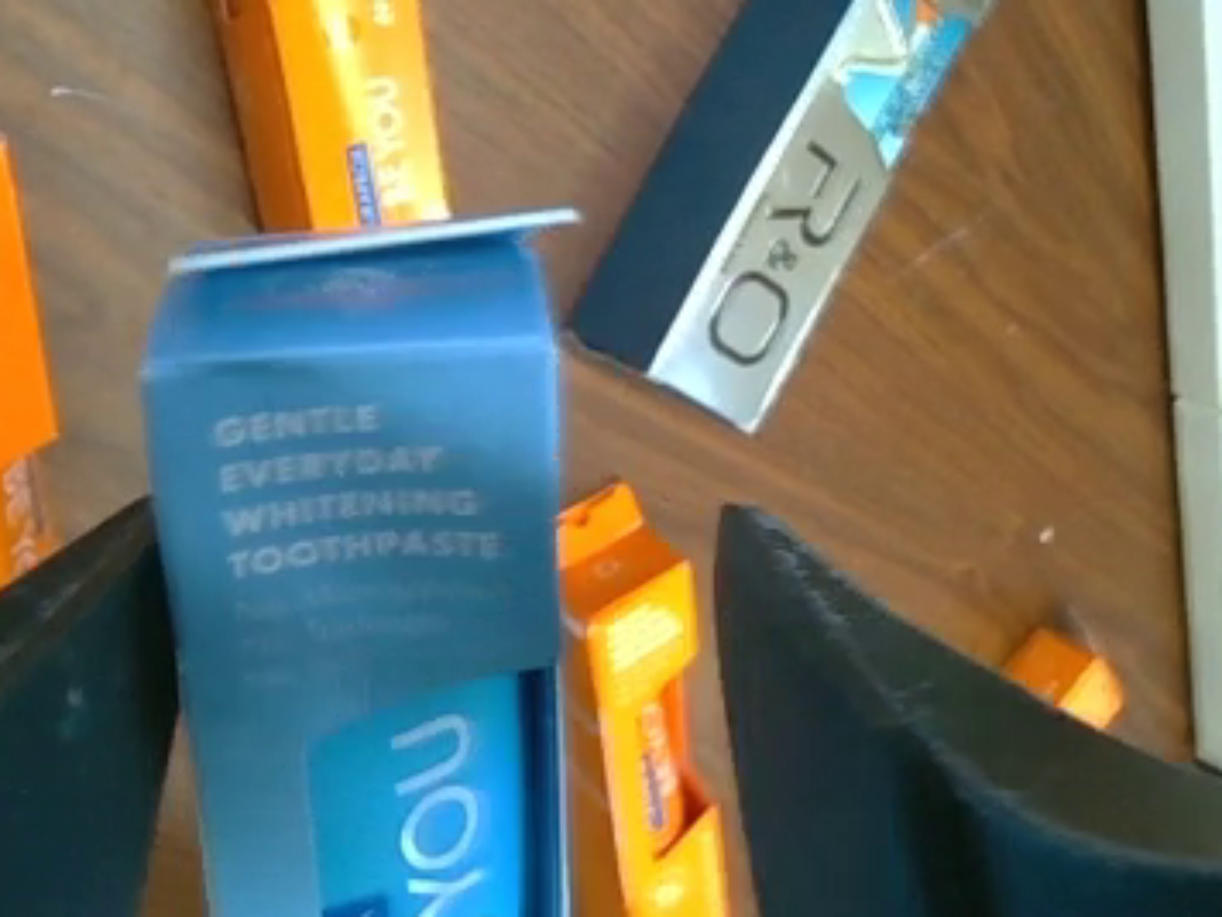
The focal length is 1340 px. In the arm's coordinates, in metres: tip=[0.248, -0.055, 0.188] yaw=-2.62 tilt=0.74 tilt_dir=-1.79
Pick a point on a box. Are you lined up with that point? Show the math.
Box: pixel (348, 389)
Where the gripper would land if lowered straight down: (452, 527)
Offset right in the image ≈ -0.019 m
Offset up in the image ≈ 0.026 m
Image right, in the arm's axes = (cos(yaw), sin(yaw)) = (cos(-2.62), sin(-2.62)) = (-0.867, -0.498)
Image up, in the arm's axes = (-sin(yaw), cos(yaw)) = (0.498, -0.867)
Move = offset right × image right + offset up × image up = -0.019 × (-0.867, -0.498) + 0.026 × (0.498, -0.867) = (0.029, -0.013) m
Goal = tip + move = (0.248, -0.055) + (0.029, -0.013) = (0.277, -0.068) m
Length of the move = √(0.029² + (-0.013)²) = 0.032 m
Lined up (within 0.02 m)? 0.032 ≥ 0.02, so no
